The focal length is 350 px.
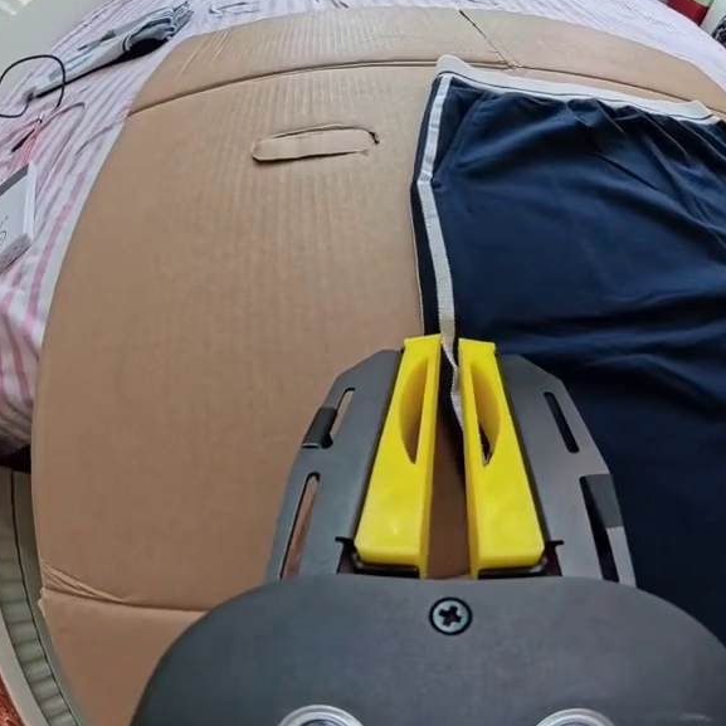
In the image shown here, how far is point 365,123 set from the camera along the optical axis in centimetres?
30.5

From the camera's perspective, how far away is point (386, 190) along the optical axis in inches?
10.61

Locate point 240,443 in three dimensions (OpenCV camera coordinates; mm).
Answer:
(-75, 48, 209)

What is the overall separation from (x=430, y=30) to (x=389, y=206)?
412 mm

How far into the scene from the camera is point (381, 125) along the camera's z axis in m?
0.303

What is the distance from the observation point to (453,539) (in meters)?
0.180

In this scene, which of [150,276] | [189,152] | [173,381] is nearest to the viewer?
[173,381]

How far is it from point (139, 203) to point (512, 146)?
35.7cm

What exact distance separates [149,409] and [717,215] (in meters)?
0.564

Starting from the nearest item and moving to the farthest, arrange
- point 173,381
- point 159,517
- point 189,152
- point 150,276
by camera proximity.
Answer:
point 159,517
point 173,381
point 150,276
point 189,152

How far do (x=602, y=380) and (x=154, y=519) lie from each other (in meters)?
0.301

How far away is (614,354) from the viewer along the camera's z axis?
199mm

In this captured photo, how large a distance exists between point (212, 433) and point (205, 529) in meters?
0.058

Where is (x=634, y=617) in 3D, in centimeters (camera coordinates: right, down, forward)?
(4.2, 4.4, 3.8)

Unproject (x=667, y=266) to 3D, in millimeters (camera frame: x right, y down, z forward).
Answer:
(254, -82, 219)

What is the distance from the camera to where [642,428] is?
0.595 feet

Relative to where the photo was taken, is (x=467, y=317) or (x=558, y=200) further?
(x=558, y=200)

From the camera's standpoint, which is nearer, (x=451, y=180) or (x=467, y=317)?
(x=467, y=317)

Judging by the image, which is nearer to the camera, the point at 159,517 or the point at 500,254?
the point at 159,517

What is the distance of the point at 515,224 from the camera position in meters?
0.240

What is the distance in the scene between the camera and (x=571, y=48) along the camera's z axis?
386 mm

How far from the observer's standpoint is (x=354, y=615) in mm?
50
